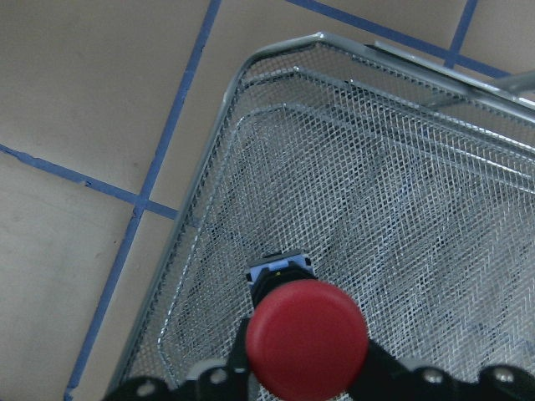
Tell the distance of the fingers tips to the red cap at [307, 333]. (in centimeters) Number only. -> 3.5
